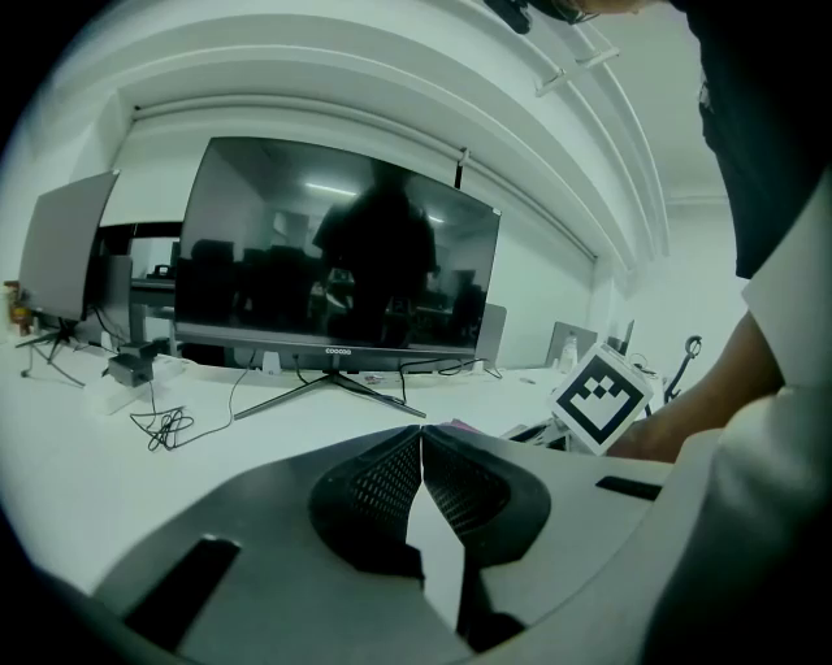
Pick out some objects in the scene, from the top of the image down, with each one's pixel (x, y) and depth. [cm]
1. black computer monitor: [293, 247], 26.4 cm
2. clear plastic bottle: [568, 359], 84.5 cm

